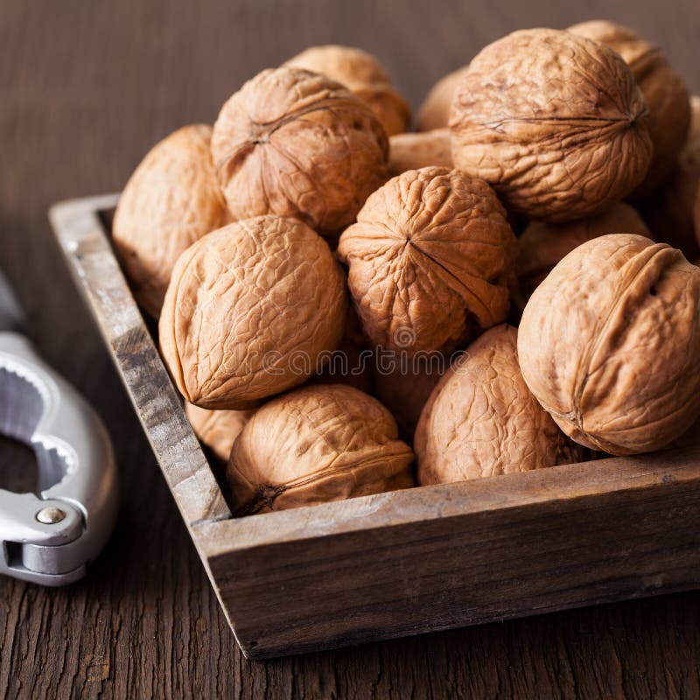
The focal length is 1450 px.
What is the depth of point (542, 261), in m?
0.28
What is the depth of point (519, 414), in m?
0.26
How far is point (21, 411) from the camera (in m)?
0.30
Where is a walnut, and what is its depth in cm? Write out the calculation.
Position in the image: (552, 125)
Opposite edges: (465, 76), (643, 176)
Size in pixels = sqrt((643 - 465)^2 + (176 - 76)^2) = 204 px
Actual size ≈ 3.8 cm
Depth = focal length * actual size / size in pixels = 1450 * 3.8 / 204 = 27.0 cm
